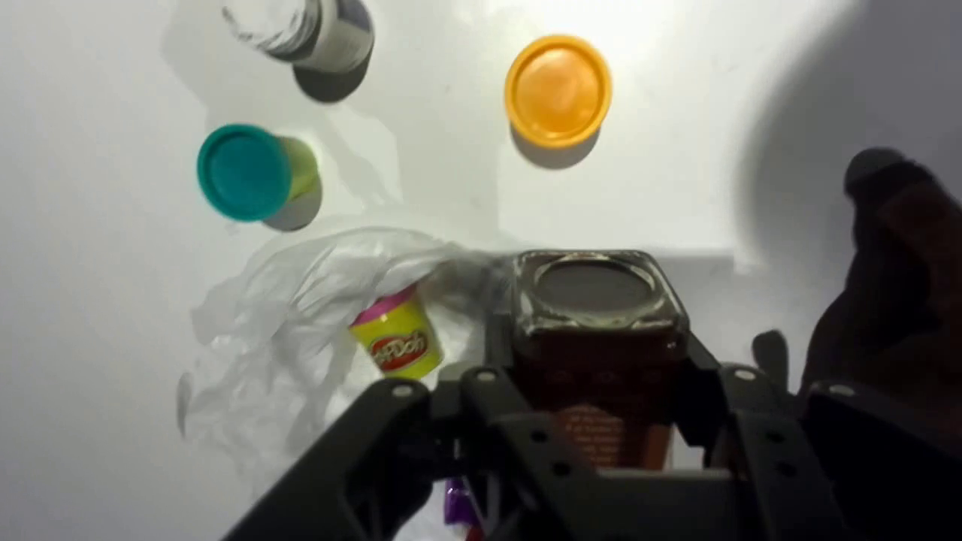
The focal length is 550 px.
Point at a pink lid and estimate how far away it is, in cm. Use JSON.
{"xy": [392, 301], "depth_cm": 31.4}
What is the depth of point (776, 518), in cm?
7.5
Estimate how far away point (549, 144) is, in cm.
26.7
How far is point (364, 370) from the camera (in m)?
0.360
